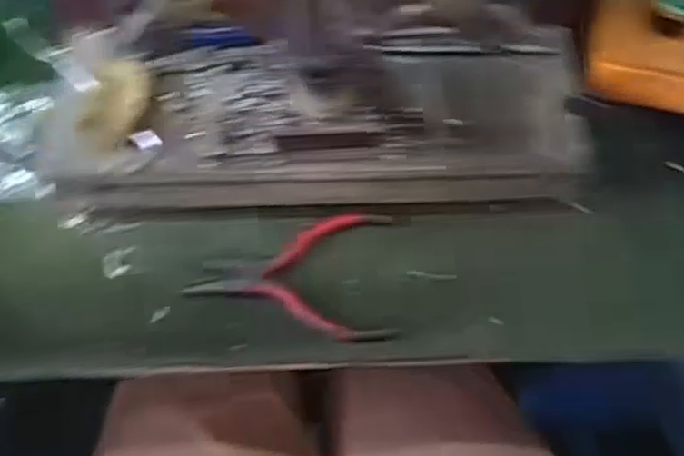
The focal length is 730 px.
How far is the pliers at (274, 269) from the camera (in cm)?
41.3
